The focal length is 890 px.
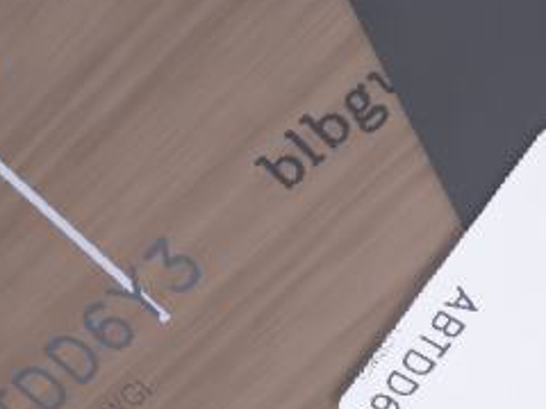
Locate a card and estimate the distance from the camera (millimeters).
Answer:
(535, 319), 215 millimeters

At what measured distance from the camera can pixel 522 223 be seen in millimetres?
207

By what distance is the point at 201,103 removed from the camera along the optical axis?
0.661ft

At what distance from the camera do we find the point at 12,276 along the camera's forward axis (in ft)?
0.708

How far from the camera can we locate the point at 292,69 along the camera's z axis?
0.652 feet
